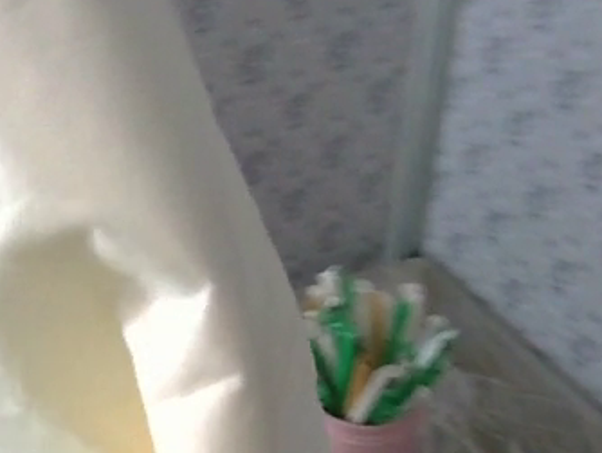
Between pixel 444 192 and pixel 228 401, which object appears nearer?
pixel 228 401

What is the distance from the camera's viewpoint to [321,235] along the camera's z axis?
38.94 inches

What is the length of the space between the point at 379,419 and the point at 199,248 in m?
0.490

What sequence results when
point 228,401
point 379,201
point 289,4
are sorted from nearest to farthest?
point 228,401, point 289,4, point 379,201

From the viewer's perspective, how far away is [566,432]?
74.3 cm

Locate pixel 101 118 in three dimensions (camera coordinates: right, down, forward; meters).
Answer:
(-0.021, -0.011, 0.073)

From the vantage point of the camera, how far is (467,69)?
2.904 feet

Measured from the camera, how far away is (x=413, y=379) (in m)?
0.525

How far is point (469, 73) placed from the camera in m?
0.883

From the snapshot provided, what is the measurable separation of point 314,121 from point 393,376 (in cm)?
46.1

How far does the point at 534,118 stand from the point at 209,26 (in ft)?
1.202

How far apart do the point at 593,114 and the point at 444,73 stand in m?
0.229

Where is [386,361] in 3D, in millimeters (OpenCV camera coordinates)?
(68, 108, 564)

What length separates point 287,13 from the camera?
2.640 feet

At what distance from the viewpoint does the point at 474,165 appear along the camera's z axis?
0.909 metres

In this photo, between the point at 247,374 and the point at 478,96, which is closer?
the point at 247,374

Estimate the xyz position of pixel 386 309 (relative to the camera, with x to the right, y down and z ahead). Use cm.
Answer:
(7.0, 6.9, 58.9)

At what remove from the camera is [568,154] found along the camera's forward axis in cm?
77.0

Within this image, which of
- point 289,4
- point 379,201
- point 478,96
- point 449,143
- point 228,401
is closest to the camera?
point 228,401

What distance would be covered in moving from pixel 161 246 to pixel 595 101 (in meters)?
0.732

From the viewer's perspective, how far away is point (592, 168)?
0.747 metres

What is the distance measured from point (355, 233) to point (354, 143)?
143mm

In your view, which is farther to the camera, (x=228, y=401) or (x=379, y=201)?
(x=379, y=201)
